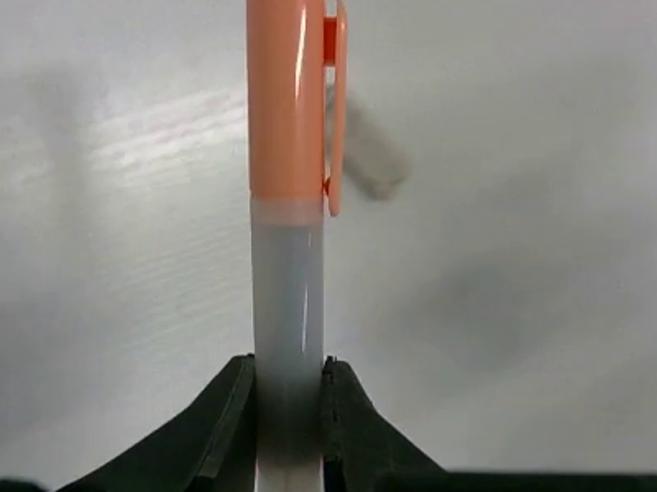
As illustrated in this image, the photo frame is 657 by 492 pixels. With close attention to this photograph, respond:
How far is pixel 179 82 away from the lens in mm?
245

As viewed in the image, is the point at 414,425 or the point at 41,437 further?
the point at 414,425

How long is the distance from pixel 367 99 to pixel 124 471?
0.761 feet

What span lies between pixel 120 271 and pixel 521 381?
0.762 ft

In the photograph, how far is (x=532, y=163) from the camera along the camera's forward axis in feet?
1.132

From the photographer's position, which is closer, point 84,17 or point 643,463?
point 84,17

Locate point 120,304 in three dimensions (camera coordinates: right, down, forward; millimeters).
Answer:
(-79, 22, 242)

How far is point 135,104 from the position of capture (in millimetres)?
237

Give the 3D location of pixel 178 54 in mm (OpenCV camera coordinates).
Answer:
(-56, -71, 243)

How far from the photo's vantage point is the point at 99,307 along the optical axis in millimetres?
238

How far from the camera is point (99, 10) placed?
22.8 cm

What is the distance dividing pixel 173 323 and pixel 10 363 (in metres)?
0.060

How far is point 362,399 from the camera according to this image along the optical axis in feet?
0.366

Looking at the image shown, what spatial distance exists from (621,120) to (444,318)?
0.535 ft

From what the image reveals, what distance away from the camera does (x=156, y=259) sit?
0.247m

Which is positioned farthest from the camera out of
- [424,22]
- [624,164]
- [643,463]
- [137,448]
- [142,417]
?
[643,463]

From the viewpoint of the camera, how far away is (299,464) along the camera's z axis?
0.121 m

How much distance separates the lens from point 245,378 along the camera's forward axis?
0.409 ft

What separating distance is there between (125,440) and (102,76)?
0.138 m

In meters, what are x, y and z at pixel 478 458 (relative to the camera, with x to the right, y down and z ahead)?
(0.083, 0.118, 0.350)

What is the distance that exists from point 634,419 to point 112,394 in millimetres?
343

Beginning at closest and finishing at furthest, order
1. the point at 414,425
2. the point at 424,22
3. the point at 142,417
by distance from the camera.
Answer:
the point at 142,417, the point at 424,22, the point at 414,425

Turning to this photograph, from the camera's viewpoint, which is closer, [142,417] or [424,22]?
[142,417]
